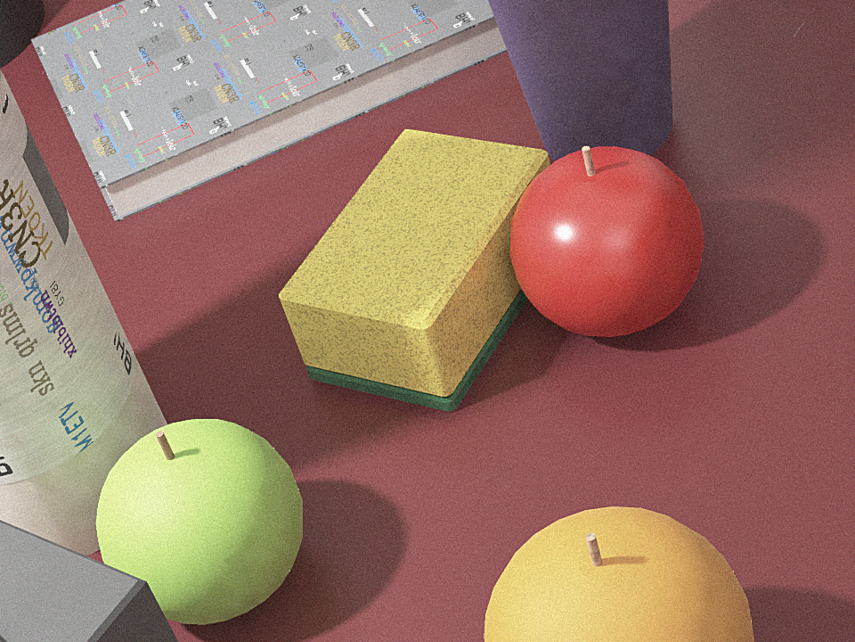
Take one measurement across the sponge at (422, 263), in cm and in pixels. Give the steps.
Physical span ~ 6.8 cm
Opposite edges: (321, 239), (519, 286)
Span in the image = sqrt((519 - 321)**2 + (286 - 239)**2) = 204 px
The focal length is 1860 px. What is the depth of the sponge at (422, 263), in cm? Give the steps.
Distance = focal length * physical span / span in the image = 1860 * 6.8 / 204 = 62.0 cm
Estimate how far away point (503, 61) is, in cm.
74.3
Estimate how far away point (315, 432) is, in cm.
61.4
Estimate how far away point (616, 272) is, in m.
0.576
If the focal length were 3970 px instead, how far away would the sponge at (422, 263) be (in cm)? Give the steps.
Distance = focal length * physical span / span in the image = 3970 * 6.8 / 204 = 132.3 cm
